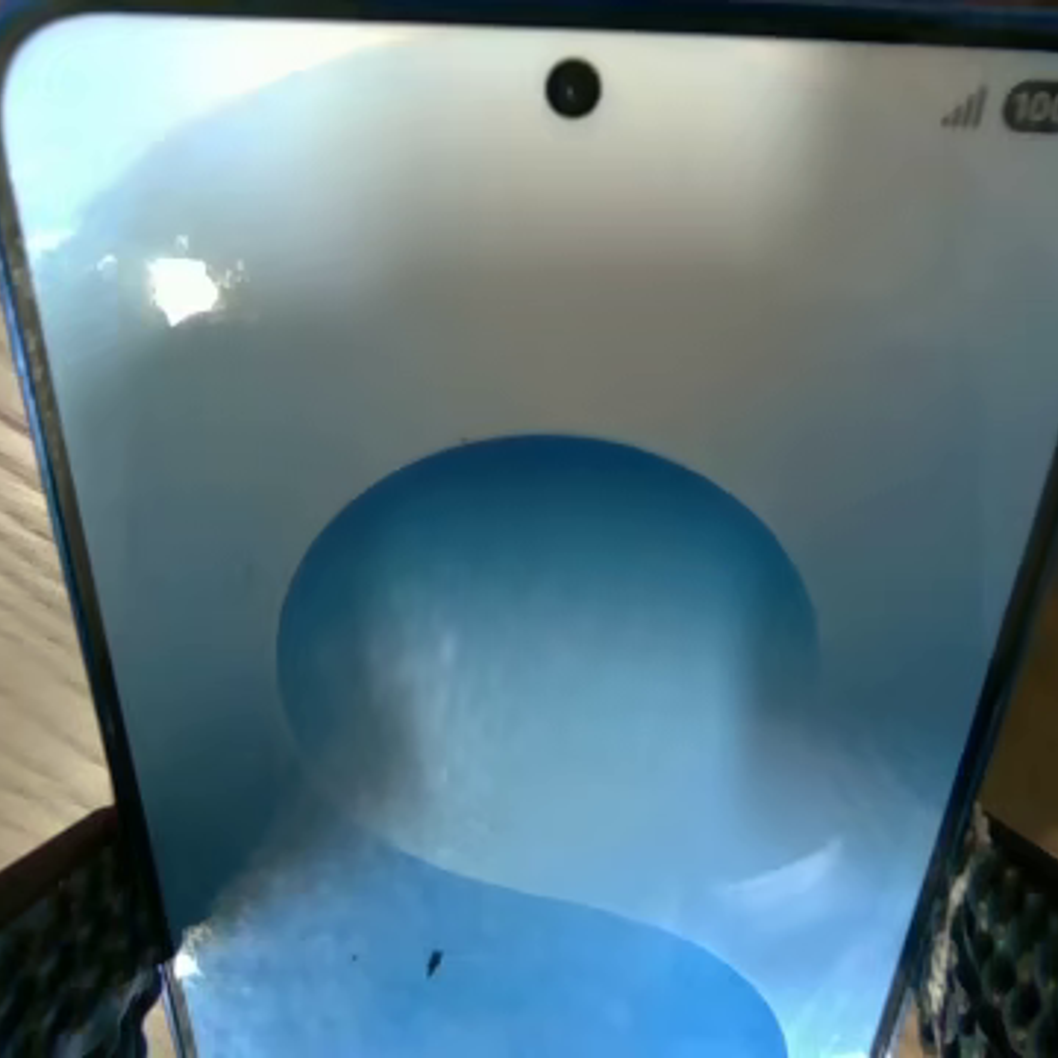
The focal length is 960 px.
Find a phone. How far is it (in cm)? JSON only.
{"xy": [571, 318], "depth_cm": 6.8}
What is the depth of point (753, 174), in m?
0.064
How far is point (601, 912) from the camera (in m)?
0.088
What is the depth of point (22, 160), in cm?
6.5
